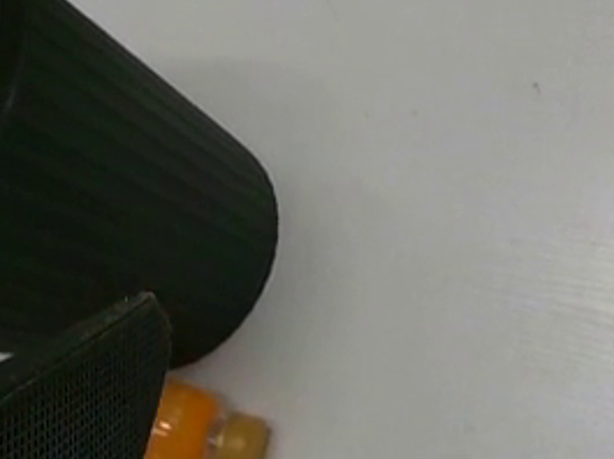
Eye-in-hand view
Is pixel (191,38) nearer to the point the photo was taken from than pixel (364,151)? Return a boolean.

false

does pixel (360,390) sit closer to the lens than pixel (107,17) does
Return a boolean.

true

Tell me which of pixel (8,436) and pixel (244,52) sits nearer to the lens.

It looks like pixel (8,436) is nearer.

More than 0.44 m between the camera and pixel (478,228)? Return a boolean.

true

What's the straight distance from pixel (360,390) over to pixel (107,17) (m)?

Looks like 0.421 m.

